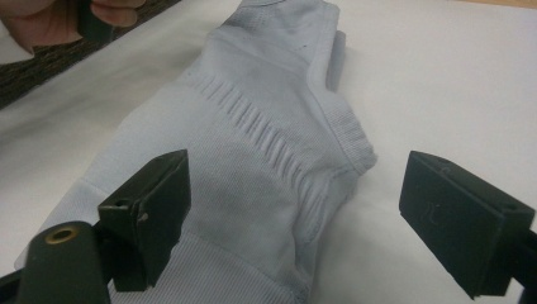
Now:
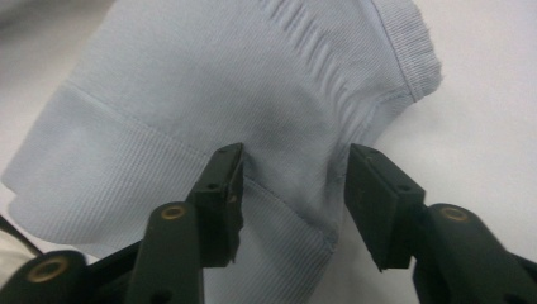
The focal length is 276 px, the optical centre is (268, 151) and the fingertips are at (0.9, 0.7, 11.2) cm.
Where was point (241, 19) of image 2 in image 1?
[213, 128]
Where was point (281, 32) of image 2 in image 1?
[244, 134]
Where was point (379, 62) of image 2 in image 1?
[325, 147]
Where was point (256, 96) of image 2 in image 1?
[227, 182]
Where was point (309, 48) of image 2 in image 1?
[267, 143]
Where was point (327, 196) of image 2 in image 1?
[297, 260]
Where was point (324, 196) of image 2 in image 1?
[294, 260]
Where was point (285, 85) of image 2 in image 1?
[250, 172]
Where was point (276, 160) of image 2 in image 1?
[249, 232]
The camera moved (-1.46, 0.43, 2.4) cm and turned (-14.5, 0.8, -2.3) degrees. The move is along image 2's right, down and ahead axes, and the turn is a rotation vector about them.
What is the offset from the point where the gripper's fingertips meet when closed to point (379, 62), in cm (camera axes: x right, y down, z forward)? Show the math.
Match in image 1: (325, 147)
Lens distortion: small
Without the rotation = (325, 147) rotated by (14.5, -0.8, 2.3) degrees = (324, 78)
Shift in x = 324 − 379 = -55 px
Pixels from centre = 324 − 268 = 56 px
Depth = (focal length × move right − pixels from centre × move ahead) ÷ shift = (276 × (-1.46) − 56 × 2.4) ÷ (-55) = (-402.96 − 134.4) ÷ (-55) = -537.36 ÷ (-55) = 9.8 cm
Right of the camera = (x − centre x) × depth ÷ focal length = (379 − 268) × 9.8 ÷ 276 = 3.9 cm
Down from the camera = (y − centre y) × depth ÷ focal length = (62 − 151) × 9.8 ÷ 276 = -3.2 cm
From the fingertips = (right, down, depth) − fingertips = (3.9, -3.2, 9.8) − (0.9, 0.7, 11.2) = (3.0, -3.9, -1.4) cm
If I closed now, would that point be between the fingertips? no
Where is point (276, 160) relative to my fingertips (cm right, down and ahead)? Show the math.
Match in image 1: (249, 232)
Lens distortion: small
Without the rotation = (249, 232) rotated by (14.5, -0.8, 2.3) degrees = (244, 159)
Shift in x = 244 − 276 = -32 px
Pixels from centre = 244 − 268 = -24 px
Depth = (focal length × move right − pixels from centre × move ahead) ÷ shift = (276 × (-1.46) − (-24) × 2.4) ÷ (-32) = (-402.96 − (-57.6)) ÷ (-32) = -345.36 ÷ (-32) = 10.8 cm
Right of the camera = (x − centre x) × depth ÷ focal length = (276 − 268) × 10.8 ÷ 276 = 0.3 cm
Down from the camera = (y − centre y) × depth ÷ focal length = (160 − 151) × 10.8 ÷ 276 = 0.4 cm
From the fingertips = (right, down, depth) − fingertips = (0.3, 0.4, 10.8) − (0.9, 0.7, 11.2) = (-0.6, -0.3, -0.4) cm
If I closed now, would that point be between the fingertips? yes
